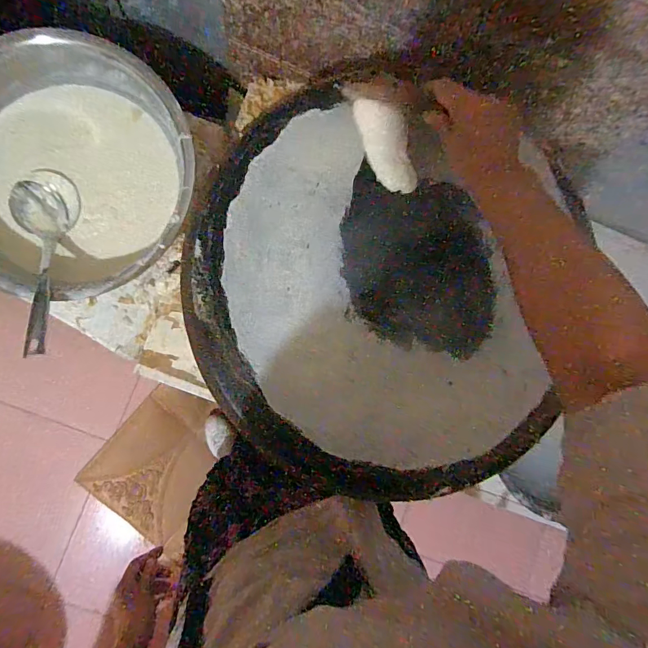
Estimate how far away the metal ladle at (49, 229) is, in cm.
62.3
